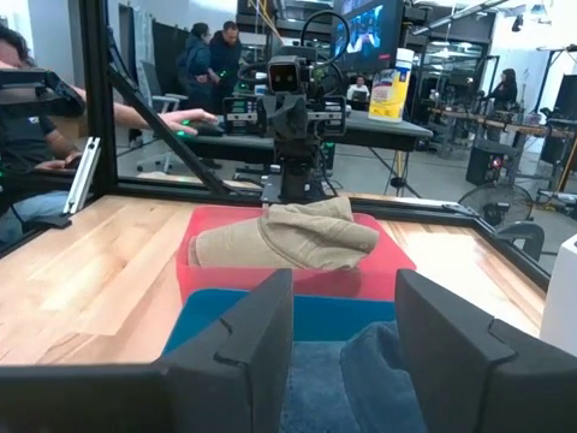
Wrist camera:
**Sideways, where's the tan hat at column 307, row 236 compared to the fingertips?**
left: 1.6 centimeters

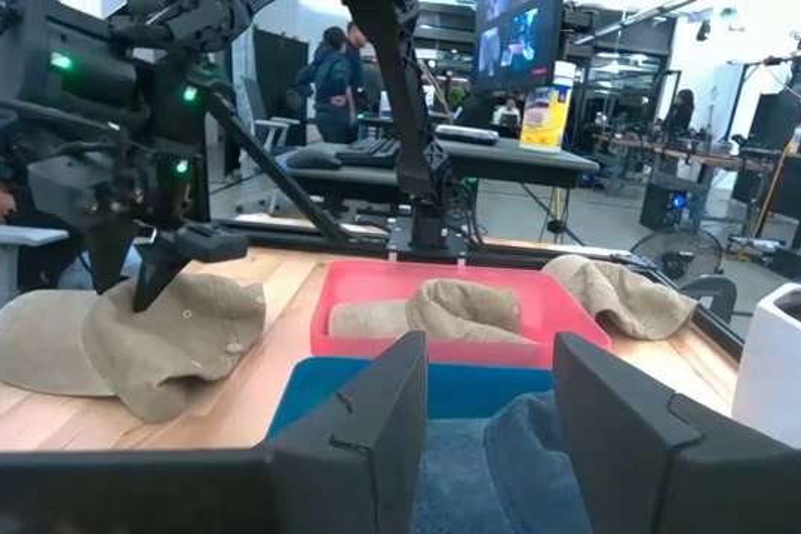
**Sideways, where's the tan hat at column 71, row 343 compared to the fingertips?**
left: 32.5 centimeters

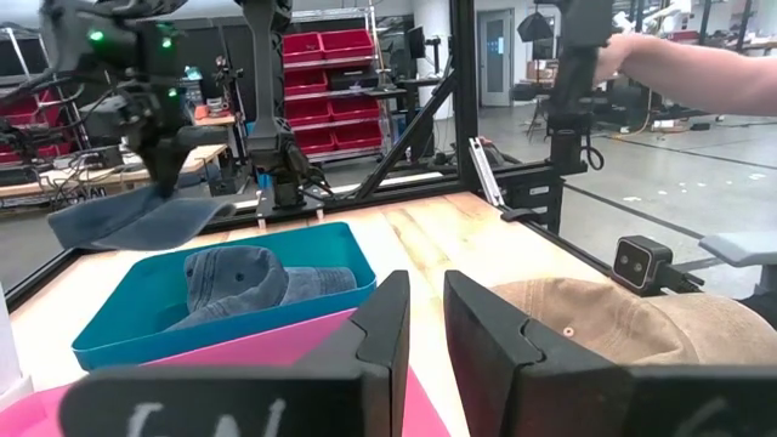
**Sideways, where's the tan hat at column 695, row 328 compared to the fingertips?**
right: 21.5 centimeters

